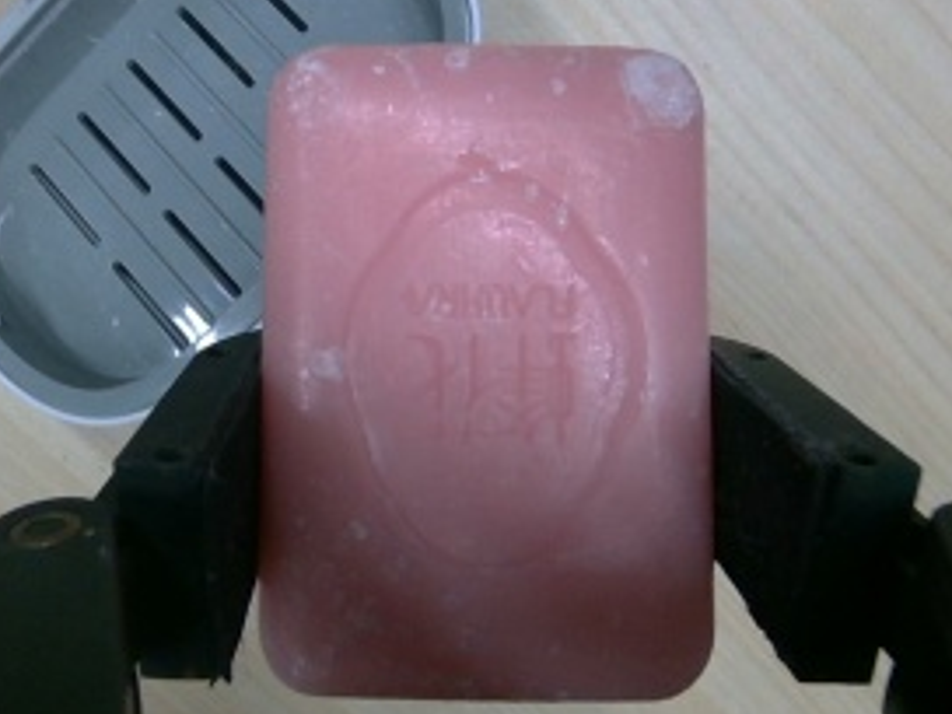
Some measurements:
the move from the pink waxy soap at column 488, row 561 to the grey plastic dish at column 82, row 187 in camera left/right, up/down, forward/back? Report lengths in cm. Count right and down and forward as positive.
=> [-8.3, -5.9, 8.7]
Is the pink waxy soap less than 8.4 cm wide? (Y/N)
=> Y
